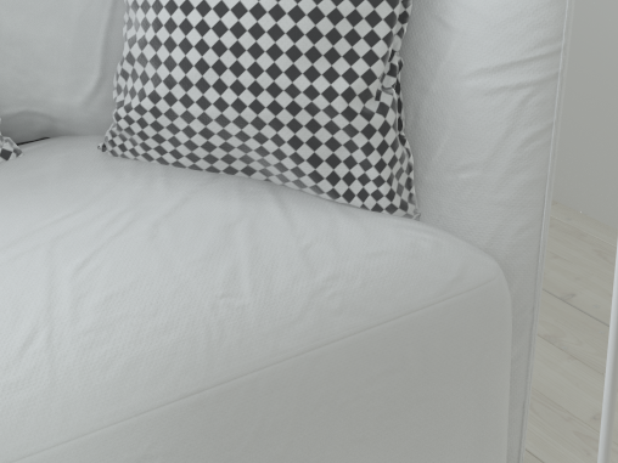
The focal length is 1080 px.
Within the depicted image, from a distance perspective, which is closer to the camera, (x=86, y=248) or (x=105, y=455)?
(x=105, y=455)

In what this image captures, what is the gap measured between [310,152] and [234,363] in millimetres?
292

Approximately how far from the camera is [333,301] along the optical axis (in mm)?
1129

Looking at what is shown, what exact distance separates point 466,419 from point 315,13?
497 millimetres

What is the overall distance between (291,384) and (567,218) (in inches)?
47.8

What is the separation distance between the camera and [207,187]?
1265 millimetres

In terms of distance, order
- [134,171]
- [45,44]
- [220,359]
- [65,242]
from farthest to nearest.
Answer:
[45,44] > [134,171] > [65,242] > [220,359]

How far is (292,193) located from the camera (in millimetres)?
1277

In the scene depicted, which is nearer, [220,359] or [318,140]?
[220,359]

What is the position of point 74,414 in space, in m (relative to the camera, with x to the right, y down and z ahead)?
(-0.22, 0.17, 0.99)

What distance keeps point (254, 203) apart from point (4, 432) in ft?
1.33

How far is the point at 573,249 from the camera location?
2049 mm

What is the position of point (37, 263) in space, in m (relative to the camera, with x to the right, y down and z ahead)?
(-0.28, 0.03, 1.10)

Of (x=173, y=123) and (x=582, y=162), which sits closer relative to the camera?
(x=173, y=123)

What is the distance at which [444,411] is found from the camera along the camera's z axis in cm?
123

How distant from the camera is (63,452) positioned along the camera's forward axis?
982 mm

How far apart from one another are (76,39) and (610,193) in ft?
3.77

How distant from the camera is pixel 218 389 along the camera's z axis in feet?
3.46

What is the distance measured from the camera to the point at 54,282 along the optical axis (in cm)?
107

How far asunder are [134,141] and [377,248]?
1.13ft

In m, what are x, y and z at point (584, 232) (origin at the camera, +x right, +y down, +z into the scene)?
(0.53, 0.00, 2.11)

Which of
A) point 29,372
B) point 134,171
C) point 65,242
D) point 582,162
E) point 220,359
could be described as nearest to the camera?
point 29,372

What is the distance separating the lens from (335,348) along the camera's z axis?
1.12 meters
